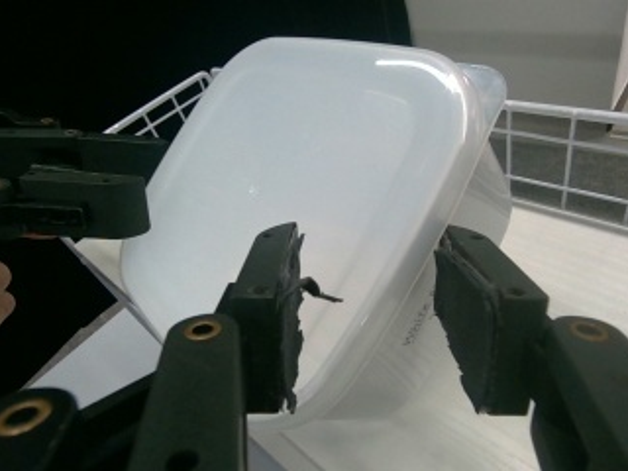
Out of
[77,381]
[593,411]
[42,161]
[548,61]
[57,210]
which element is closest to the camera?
[593,411]

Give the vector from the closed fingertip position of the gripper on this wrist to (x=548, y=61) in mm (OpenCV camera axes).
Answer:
(841, -639, 1394)

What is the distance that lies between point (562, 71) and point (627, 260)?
1.654 m

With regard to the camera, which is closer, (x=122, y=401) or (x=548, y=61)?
(x=122, y=401)

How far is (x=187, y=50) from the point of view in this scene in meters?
1.108

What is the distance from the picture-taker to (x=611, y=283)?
0.529ft

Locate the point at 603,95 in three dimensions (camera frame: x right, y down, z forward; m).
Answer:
(1.031, -0.500, 1.462)

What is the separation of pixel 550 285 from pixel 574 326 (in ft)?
0.384

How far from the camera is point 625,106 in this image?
1508 mm

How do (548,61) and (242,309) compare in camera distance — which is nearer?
(242,309)

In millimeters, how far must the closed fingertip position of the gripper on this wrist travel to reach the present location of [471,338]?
40

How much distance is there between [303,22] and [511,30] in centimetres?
78.6

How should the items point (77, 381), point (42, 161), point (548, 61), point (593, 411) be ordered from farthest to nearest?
1. point (548, 61)
2. point (77, 381)
3. point (42, 161)
4. point (593, 411)

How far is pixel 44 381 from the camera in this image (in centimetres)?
49.9

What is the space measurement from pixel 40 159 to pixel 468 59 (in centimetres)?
181.8

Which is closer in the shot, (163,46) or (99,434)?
(99,434)

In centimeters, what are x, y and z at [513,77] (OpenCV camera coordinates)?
(78.0, -61.8, 162.7)

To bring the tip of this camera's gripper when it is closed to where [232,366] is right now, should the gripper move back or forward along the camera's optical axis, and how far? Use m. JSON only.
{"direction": "back", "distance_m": 0.054}

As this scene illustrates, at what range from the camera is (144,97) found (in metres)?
1.080

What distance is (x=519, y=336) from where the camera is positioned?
0.225 feet

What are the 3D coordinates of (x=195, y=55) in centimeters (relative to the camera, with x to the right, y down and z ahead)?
(-30.9, -47.0, 112.6)

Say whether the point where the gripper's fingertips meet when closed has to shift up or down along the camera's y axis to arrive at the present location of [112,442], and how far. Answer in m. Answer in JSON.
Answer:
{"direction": "down", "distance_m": 0.022}

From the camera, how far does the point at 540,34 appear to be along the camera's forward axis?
1.459 metres

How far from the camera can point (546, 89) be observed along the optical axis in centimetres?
157.6

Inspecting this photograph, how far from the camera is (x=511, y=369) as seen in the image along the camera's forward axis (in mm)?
71

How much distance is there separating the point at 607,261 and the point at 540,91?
171.4cm
